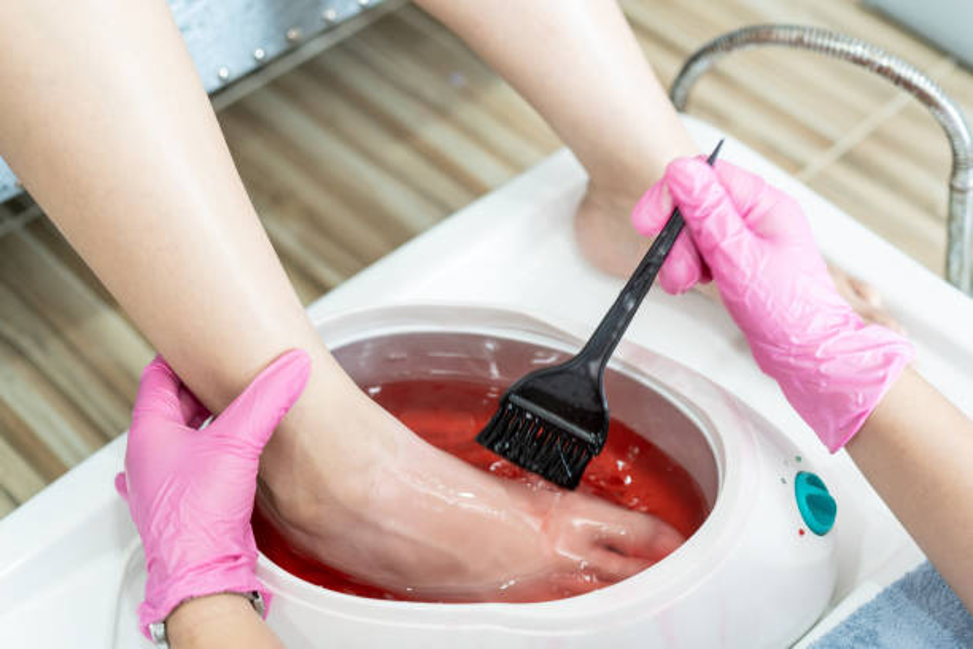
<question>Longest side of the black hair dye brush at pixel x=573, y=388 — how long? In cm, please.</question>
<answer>about 19.6 centimetres</answer>
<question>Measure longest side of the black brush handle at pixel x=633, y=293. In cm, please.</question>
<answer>about 13.1 centimetres</answer>
